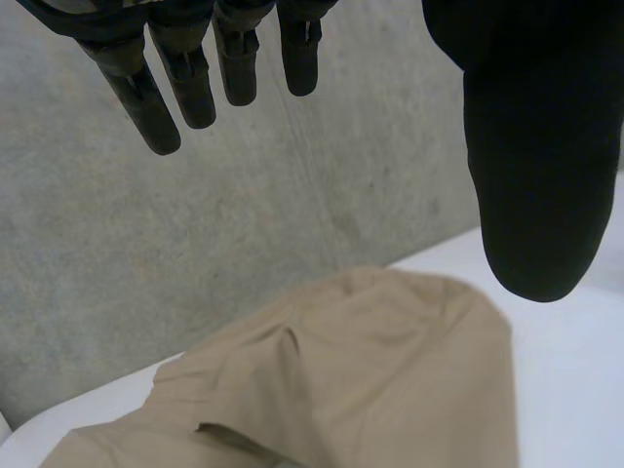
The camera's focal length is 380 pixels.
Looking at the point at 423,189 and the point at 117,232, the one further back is the point at 423,189.
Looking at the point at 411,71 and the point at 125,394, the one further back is the point at 411,71.
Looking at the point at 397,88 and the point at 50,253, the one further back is the point at 397,88.
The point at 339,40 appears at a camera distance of 64.0 centimeters.
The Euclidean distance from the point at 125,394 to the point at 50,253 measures 23.5 centimeters.
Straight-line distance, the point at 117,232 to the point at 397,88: 52.7 centimeters.
